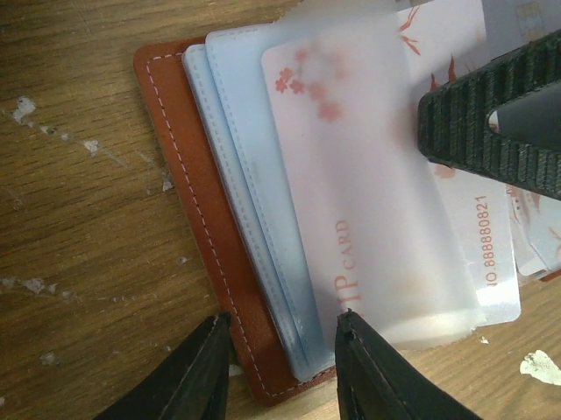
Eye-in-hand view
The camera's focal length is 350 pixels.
Compared with the fingertips, the white numbered card at 486,241 sits off to the side by 2 inches right.
Relative to the jaws, the side-to-side position of the card holder at 188,175 is 1 inch left.
To be aimed dead at the white numbered card at 486,241, I should move in my camera view up.
